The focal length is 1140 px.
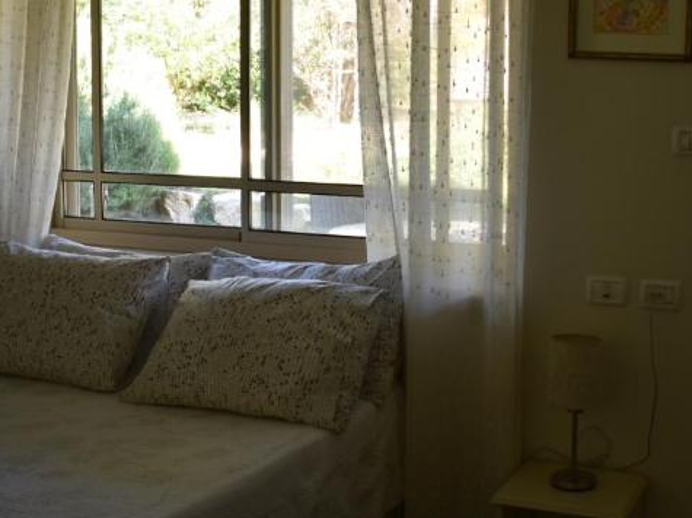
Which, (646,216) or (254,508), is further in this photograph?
(646,216)

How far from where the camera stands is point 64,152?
4336mm

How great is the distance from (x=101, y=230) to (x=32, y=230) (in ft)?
0.88

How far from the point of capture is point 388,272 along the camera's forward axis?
337 centimetres

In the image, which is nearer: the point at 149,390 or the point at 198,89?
the point at 149,390

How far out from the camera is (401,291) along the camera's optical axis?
3399 millimetres

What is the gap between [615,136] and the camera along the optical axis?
10.6 feet

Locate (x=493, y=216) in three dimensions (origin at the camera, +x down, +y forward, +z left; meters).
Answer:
(-0.12, 3.27, -0.42)

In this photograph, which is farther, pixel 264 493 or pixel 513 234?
pixel 513 234

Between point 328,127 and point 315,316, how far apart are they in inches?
33.8

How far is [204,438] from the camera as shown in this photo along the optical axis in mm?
2936

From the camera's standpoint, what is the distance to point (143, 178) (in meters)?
4.16

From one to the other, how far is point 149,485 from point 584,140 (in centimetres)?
154

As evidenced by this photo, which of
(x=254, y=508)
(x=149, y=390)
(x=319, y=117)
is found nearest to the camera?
(x=254, y=508)

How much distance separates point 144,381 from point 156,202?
1098mm

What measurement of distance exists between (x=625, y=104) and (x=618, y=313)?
0.61 m

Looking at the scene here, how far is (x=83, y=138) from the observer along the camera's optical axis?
4293 mm

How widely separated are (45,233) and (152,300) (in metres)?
0.77

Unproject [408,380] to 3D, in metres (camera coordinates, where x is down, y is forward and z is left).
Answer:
(0.36, 3.39, -0.19)

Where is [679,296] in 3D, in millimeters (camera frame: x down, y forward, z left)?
(106, 3209, -946)

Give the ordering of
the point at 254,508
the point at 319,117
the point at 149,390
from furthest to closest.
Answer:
1. the point at 319,117
2. the point at 149,390
3. the point at 254,508

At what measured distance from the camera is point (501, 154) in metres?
3.23

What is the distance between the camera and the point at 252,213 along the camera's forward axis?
396 centimetres
